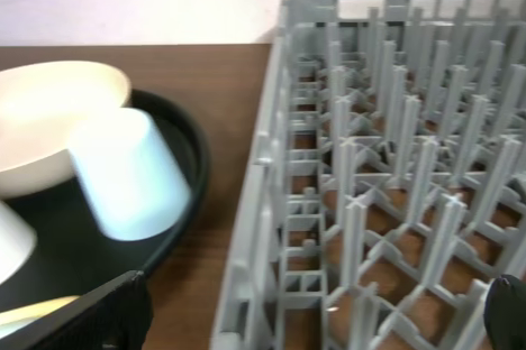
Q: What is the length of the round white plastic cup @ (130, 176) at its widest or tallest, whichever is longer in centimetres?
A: It's about 10.0cm long.
